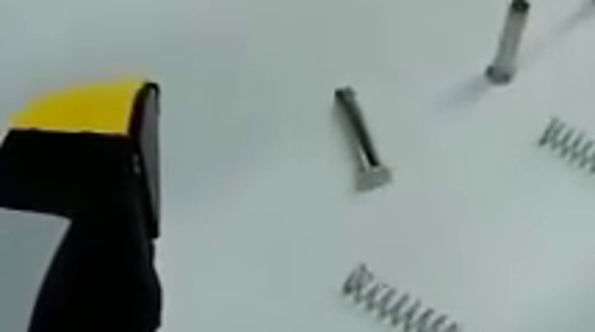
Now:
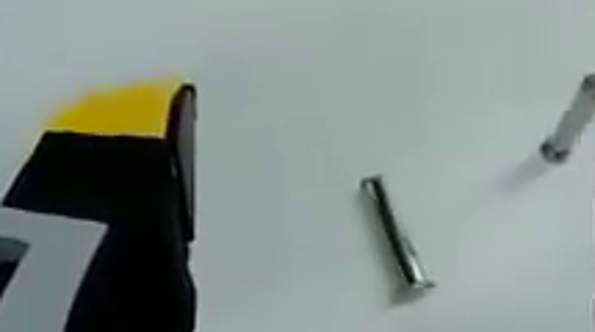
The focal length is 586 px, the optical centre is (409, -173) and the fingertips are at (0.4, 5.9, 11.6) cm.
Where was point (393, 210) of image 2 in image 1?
[361, 115]
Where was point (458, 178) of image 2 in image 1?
[416, 92]
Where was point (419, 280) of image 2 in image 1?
[379, 167]
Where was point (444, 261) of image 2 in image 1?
[402, 154]
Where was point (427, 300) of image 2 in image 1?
[387, 185]
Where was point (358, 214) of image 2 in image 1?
[333, 118]
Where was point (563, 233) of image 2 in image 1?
[504, 138]
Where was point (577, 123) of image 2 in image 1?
[512, 45]
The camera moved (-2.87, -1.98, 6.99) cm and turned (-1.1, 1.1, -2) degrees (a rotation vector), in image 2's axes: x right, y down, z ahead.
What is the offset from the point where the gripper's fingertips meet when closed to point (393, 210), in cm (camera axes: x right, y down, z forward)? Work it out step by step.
Match in image 1: (361, 115)
Lens distortion: too large to triangulate
Depth ≈ 21.3 cm
Right of the camera ≈ -0.7 cm
Down from the camera ≈ 16.5 cm
From the fingertips = (right, down, depth) - fingertips = (-0.7, 16.5, 21.3) - (0.4, 5.9, 11.6) = (-1.1, 10.6, 9.7) cm
Is that point where the fingertips would close? no
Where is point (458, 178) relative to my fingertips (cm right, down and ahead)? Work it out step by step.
Match in image 1: (416, 92)
Lens distortion: too large to triangulate
Depth ≈ 23.3 cm
Right of the camera ≈ 2.2 cm
Down from the camera ≈ 16.0 cm
From the fingertips = (right, down, depth) - fingertips = (2.2, 16.0, 23.3) - (0.4, 5.9, 11.6) = (1.8, 10.1, 11.7) cm
Is that point where the fingertips would close? no
